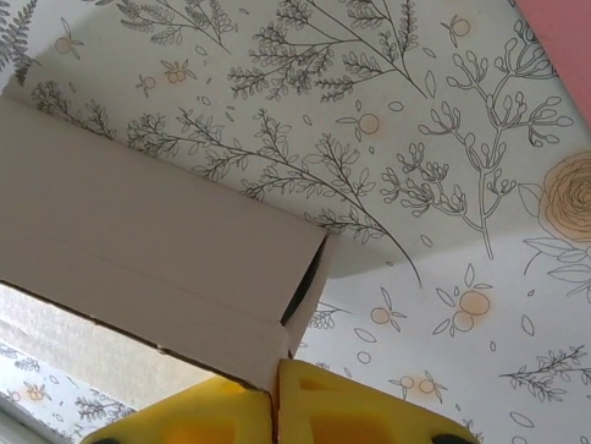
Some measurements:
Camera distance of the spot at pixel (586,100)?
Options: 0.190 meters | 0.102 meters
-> 0.190 meters
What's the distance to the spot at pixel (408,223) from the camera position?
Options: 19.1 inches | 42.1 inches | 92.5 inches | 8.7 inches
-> 8.7 inches
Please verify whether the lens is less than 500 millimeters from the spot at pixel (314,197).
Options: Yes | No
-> Yes
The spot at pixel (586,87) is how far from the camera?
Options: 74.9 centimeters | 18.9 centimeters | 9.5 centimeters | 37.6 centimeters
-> 18.9 centimeters
